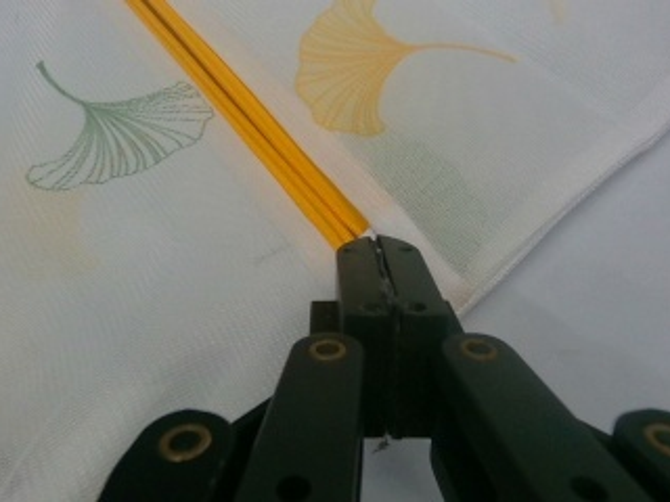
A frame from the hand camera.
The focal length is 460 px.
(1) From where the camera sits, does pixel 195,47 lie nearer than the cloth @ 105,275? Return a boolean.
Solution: False
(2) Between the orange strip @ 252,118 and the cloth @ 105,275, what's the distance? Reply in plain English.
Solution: Between the orange strip @ 252,118 and the cloth @ 105,275, the distance is 5.7 cm.
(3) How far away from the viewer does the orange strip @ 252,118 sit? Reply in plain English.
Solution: The distance between the lens and the orange strip @ 252,118 is 12.8 cm.
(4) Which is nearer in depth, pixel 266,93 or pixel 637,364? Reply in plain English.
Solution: Depth-wise, of pixel 266,93 and pixel 637,364, the nearer is pixel 637,364.
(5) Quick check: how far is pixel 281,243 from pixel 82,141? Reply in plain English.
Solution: Taking depth into account, pixel 281,243 and pixel 82,141 are 7.6 cm apart.
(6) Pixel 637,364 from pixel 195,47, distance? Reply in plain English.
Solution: Between pixel 637,364 and pixel 195,47, the distance is 14.8 cm.
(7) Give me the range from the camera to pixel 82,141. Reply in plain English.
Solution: The picture puts pixel 82,141 at a depth of 13.7 cm.
